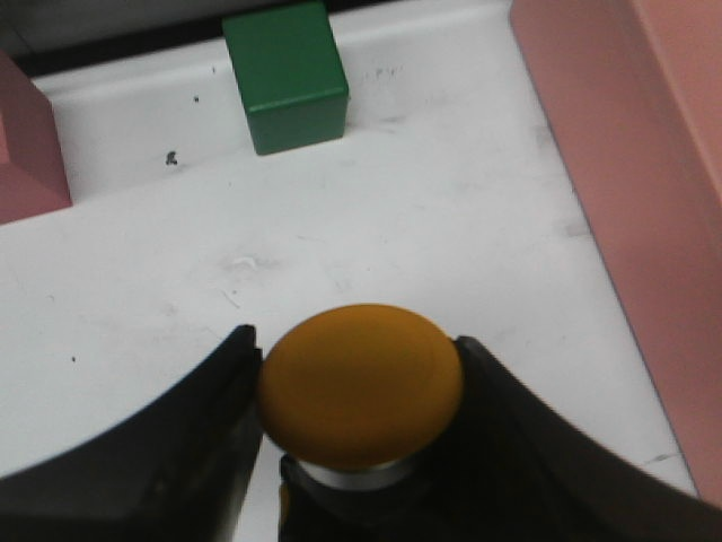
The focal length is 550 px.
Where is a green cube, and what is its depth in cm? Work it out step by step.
Position in the image: (282, 47)
Opposite edges: (240, 89), (341, 62)
Size in pixels = √((341 − 240)² + (89 − 62)²) = 105 px
Actual size ≈ 4.8 cm
Depth = focal length × actual size / size in pixels = 550 × 4.8 / 105 = 25.1 cm
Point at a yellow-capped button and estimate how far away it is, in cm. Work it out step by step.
Position in the image: (359, 384)
Opposite edges: (261, 412), (458, 359)
Size in pixels = √((458 − 261)² + (412 − 359)²) = 204 px
Actual size ≈ 3.8 cm
Depth = focal length × actual size / size in pixels = 550 × 3.8 / 204 = 10.2 cm
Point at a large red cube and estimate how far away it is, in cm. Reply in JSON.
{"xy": [34, 183], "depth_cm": 24.6}
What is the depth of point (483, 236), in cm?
29.5
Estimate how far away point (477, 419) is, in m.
0.10
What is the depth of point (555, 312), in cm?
28.7
